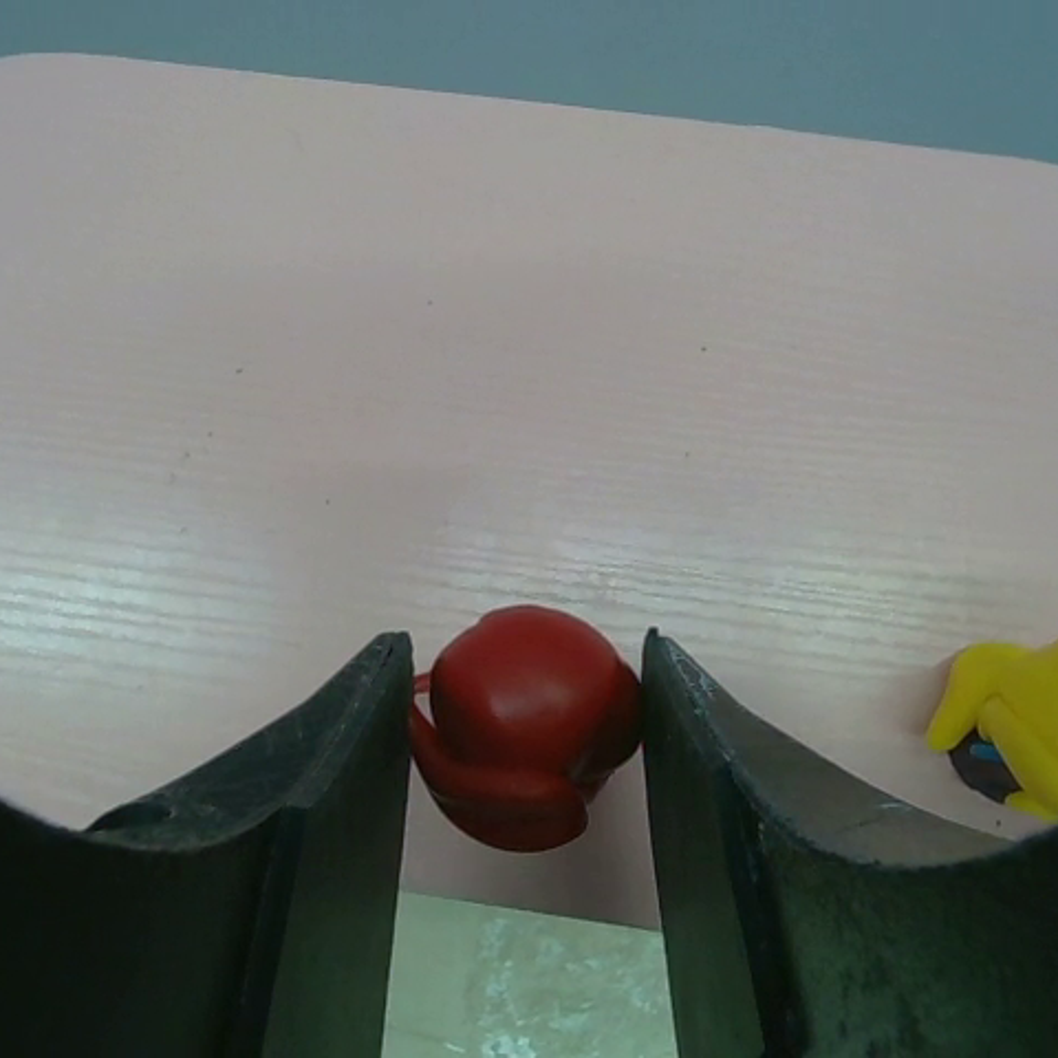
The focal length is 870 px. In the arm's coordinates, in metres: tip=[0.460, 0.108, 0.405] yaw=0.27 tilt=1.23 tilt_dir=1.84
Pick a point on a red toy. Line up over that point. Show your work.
Red toy: pixel (530, 724)
Spot straight below the gripper: (527, 646)
Offset right in the image ≈ 0.001 m
Offset up in the image ≈ -0.016 m
Image right, in the arm's axes = (cos(yaw), sin(yaw)) = (cos(0.27), sin(0.27)) = (0.964, 0.267)
Image up, in the arm's axes = (-sin(yaw), cos(yaw)) = (-0.267, 0.964)
Move = offset right × image right + offset up × image up = 0.001 × (0.964, 0.267) + (-0.016) × (-0.267, 0.964) = (0.005, -0.015) m
Goal = tip + move = (0.460, 0.108) + (0.005, -0.015) = (0.465, 0.093) m
Distance to move = √(0.005² + (-0.015)²) = 0.016 m
Already lined up (within 0.02 m)? 0.016 < 0.02, so yes
